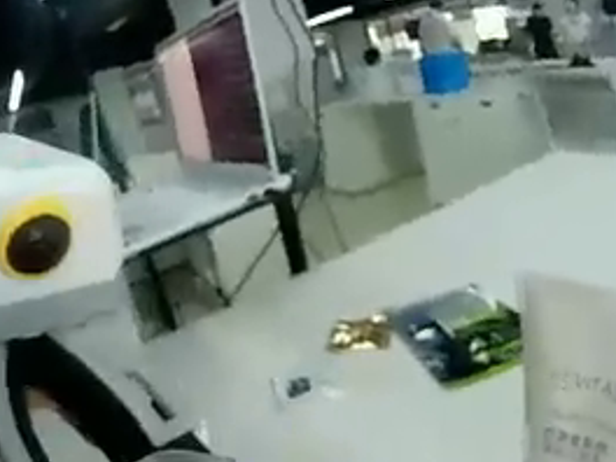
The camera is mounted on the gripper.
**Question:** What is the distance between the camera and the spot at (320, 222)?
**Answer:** 341.0 cm

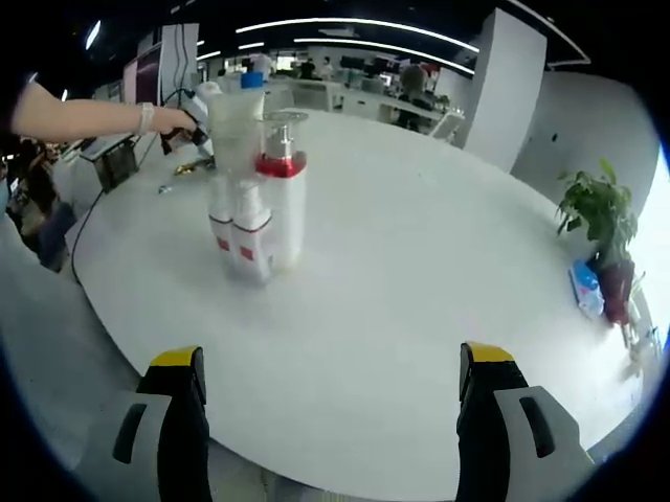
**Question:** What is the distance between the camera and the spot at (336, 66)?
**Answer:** 365.4 cm

